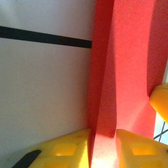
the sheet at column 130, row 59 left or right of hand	Right
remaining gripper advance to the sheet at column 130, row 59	2.4 centimeters
